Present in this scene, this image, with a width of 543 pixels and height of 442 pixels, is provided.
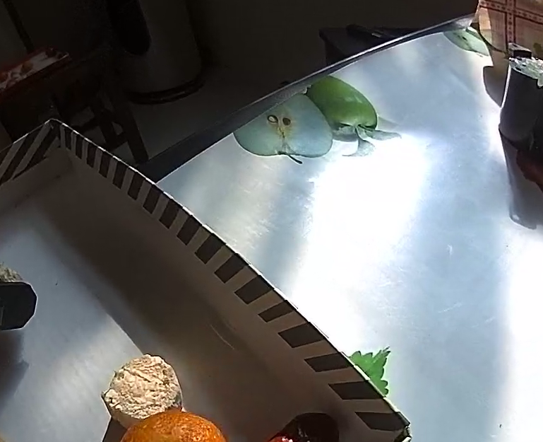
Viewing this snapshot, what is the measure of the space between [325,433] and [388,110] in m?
0.213

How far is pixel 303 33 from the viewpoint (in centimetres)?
159.3

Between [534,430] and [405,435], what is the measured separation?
3.26 inches

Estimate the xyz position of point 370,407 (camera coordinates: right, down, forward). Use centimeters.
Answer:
(3.1, 5.2, 11.7)

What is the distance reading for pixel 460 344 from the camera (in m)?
0.168

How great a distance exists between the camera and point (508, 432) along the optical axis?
14.1 centimetres

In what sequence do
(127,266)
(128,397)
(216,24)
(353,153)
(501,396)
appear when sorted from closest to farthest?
(128,397), (501,396), (127,266), (353,153), (216,24)

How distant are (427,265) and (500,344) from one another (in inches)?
1.95

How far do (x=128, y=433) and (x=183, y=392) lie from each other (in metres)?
0.045

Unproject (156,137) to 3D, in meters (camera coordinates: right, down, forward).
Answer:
(-0.422, -0.335, 1.636)

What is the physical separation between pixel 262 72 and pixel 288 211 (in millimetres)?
1798

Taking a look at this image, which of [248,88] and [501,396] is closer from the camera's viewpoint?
[501,396]

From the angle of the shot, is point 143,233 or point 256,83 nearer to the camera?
point 143,233

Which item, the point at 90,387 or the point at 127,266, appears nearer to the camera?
the point at 90,387

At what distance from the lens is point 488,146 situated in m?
0.266

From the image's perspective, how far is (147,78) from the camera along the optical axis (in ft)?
5.803

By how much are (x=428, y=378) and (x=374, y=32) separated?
1.094m

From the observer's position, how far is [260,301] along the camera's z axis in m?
0.144

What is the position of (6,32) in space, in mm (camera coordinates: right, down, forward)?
(-958, -843, 1413)

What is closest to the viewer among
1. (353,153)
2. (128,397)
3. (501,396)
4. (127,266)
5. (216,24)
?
(128,397)

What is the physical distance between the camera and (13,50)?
147.1cm

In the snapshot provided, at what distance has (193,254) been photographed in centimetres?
16.6

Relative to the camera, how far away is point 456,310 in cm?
18.0
